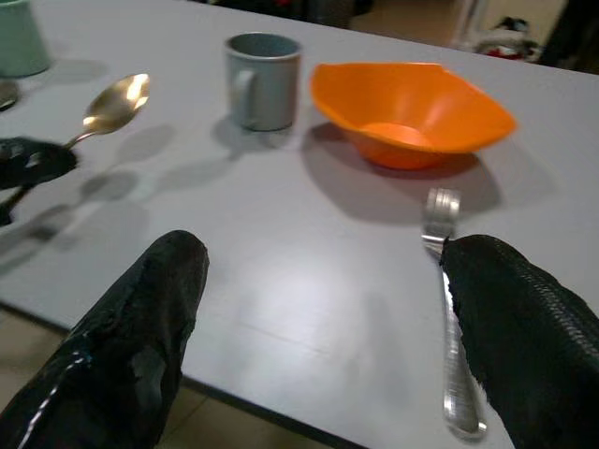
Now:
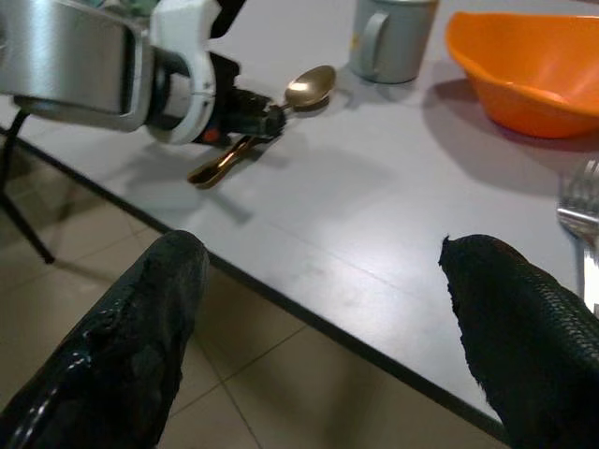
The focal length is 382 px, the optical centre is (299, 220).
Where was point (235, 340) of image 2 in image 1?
hidden
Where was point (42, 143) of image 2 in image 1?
out of view
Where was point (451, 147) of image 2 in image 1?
[329, 188]
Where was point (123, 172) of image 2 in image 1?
out of view
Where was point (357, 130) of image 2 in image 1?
[240, 181]
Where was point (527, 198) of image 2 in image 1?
[397, 228]
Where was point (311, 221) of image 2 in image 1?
hidden
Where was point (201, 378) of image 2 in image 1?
out of view
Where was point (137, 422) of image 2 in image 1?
on the gripper
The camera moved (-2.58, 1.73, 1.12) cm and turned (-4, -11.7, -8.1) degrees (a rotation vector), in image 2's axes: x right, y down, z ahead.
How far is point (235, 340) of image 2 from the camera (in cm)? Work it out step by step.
Match in image 1: hidden, so can't triangulate
Estimated depth ≈ 88.3 cm
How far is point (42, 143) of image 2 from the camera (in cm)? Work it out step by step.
Match in image 1: out of view, so can't triangulate
Estimated depth ≈ 31.1 cm
